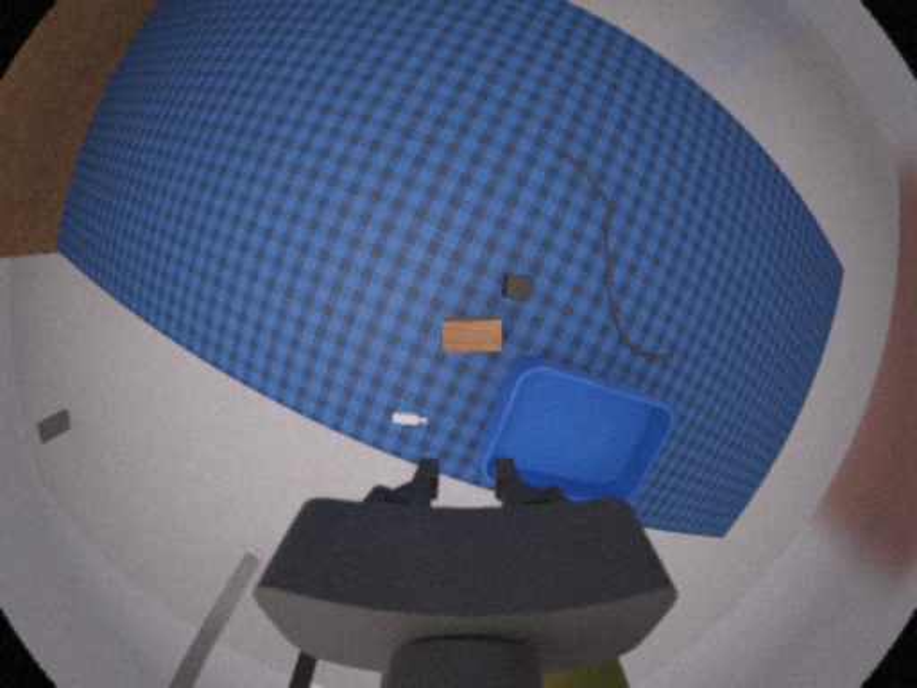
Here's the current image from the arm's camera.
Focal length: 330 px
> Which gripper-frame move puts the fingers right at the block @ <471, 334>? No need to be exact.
6mm to the right, then 13mm up, then 225mm forward
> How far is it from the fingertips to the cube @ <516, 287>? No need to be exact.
around 258mm
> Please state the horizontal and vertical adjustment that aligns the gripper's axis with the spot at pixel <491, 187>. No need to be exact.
30mm to the right, then 186mm up
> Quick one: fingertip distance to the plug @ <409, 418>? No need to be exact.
around 276mm
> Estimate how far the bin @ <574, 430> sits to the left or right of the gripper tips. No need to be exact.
155mm to the right
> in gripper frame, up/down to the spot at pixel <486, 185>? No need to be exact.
188mm up
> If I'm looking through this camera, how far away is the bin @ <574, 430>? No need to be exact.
around 438mm
